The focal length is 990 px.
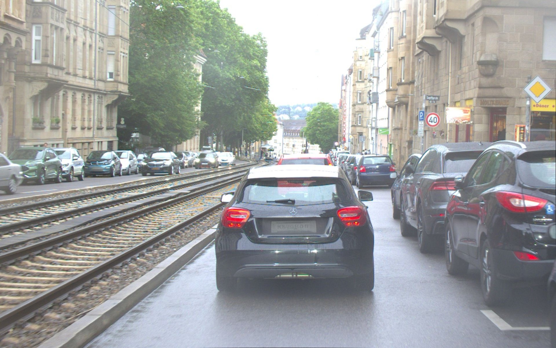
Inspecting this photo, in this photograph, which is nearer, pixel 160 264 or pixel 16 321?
pixel 16 321

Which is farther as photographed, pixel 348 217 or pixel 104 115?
pixel 104 115

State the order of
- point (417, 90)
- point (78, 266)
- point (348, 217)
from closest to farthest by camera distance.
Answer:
point (348, 217)
point (78, 266)
point (417, 90)

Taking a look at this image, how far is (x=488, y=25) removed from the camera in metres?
40.3

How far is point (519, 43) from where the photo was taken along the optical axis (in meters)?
39.1

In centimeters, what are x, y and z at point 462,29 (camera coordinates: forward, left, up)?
(4442, -836, 625)

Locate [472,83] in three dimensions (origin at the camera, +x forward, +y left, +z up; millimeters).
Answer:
(44368, -8771, 3838)

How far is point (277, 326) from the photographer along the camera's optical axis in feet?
33.6

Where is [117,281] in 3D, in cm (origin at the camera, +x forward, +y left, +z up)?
(1241, 198, -138)

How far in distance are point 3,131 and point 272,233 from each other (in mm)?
44107

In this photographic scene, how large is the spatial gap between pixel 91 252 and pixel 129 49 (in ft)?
205

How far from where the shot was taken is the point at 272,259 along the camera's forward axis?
10.3 meters

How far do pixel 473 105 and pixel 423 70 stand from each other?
97.2ft

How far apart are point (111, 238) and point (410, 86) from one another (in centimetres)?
5566

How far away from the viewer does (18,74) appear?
52320 millimetres

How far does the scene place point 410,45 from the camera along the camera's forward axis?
7187 cm

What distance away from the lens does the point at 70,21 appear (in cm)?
5950

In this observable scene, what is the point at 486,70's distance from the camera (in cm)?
4049

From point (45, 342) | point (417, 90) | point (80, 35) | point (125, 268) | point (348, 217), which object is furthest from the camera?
point (417, 90)

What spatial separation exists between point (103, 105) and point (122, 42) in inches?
242

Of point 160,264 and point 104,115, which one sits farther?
point 104,115

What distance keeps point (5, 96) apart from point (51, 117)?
8965mm

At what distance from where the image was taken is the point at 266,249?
407 inches
